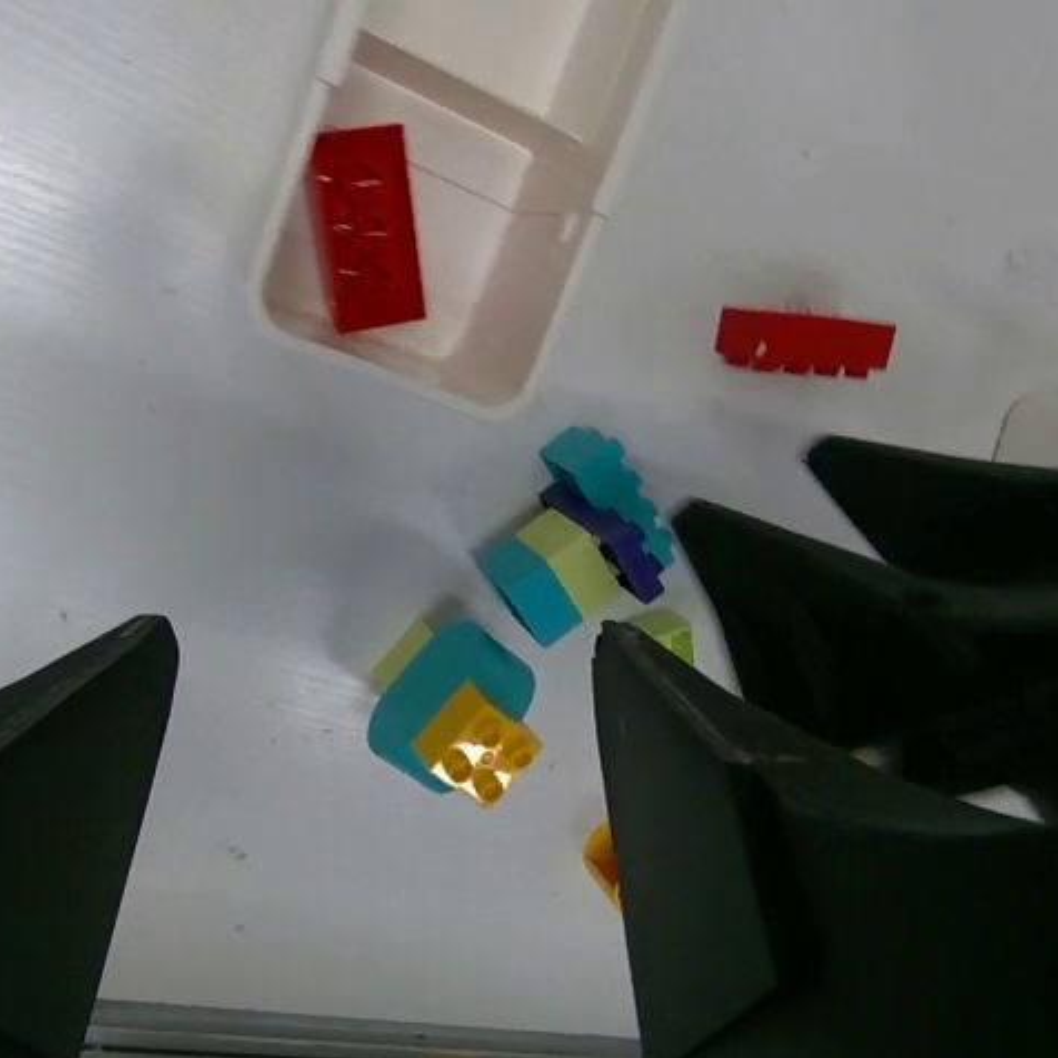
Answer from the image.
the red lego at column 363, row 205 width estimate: 3 cm
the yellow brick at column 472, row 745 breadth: 4 cm
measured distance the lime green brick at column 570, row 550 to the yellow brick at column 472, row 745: 8 cm
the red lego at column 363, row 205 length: 6 cm
